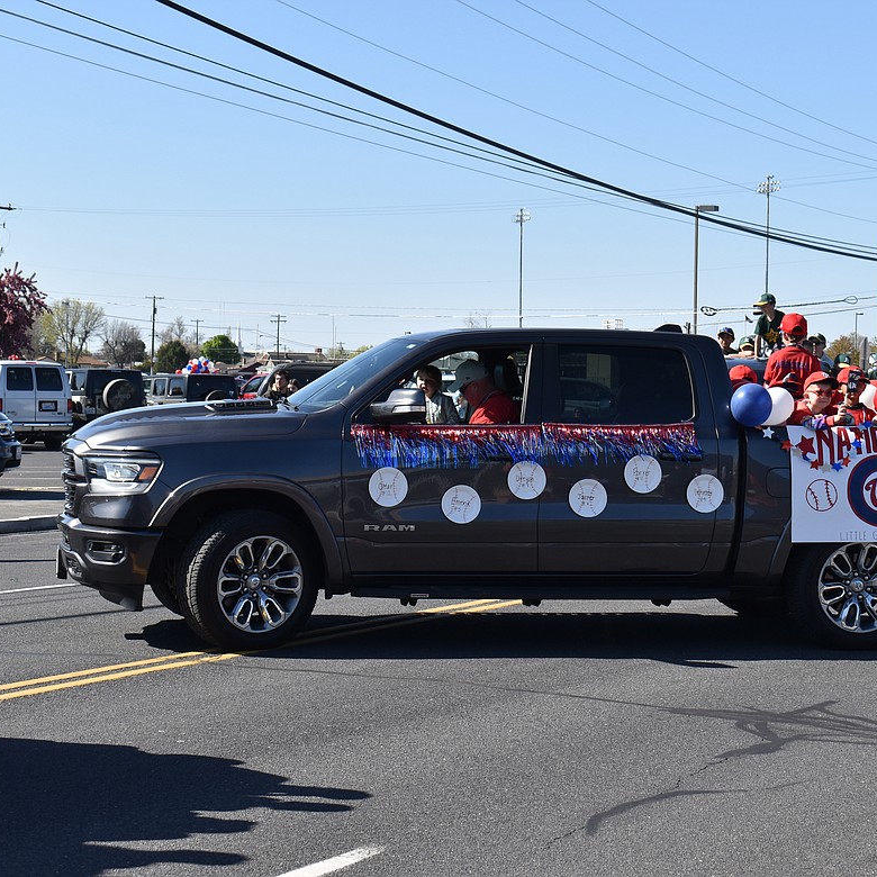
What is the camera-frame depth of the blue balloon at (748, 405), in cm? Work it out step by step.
Edges: (751, 383), (751, 427)
Real size across the line of sight ≈ 28.2 cm
Size in the image = 427 - 383 = 44 px
Focal length ≈ 1370 px
Depth = focal length × real size / size in the image = 1370 × 28.2 / 44 = 878.0 cm
